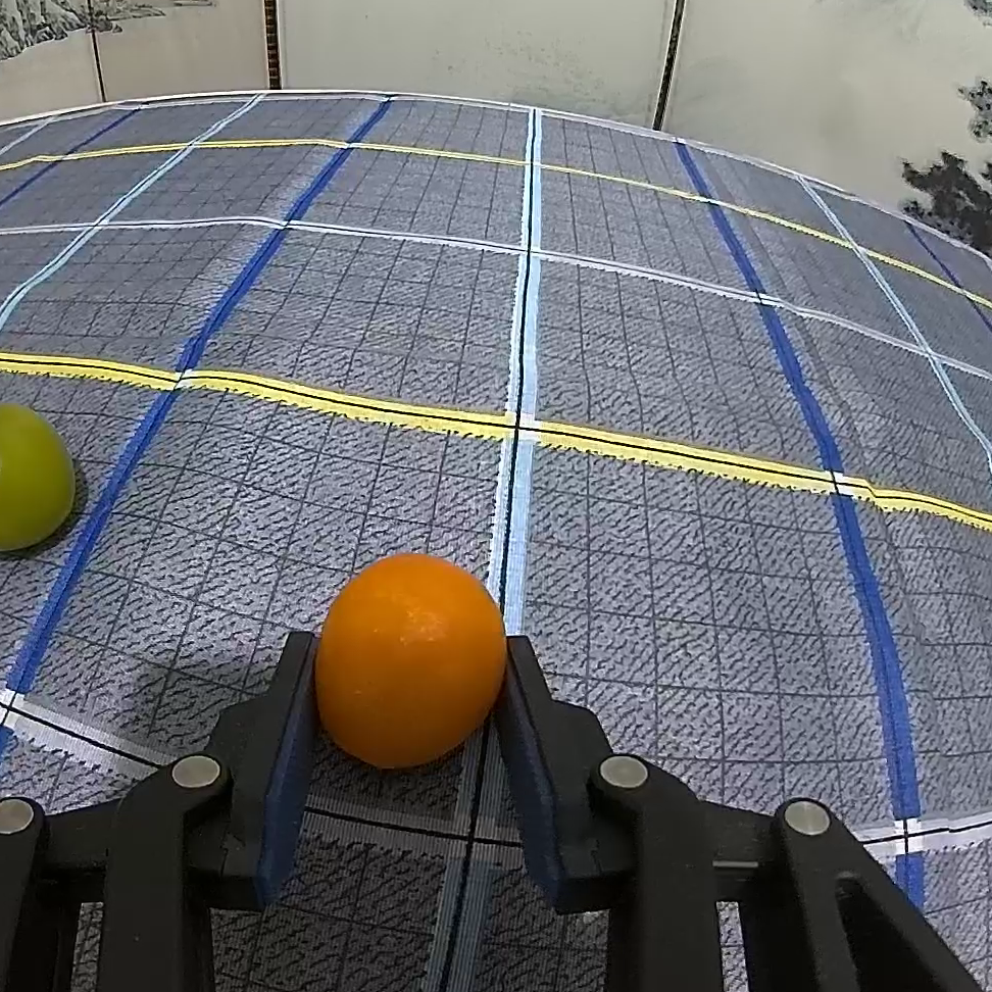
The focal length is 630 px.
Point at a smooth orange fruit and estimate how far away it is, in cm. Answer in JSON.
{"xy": [412, 639], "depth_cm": 9.7}
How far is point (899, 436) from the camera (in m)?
0.180
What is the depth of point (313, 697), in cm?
10.4
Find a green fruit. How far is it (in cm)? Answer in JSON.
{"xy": [4, 468], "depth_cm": 12.6}
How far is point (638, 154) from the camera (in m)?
0.340
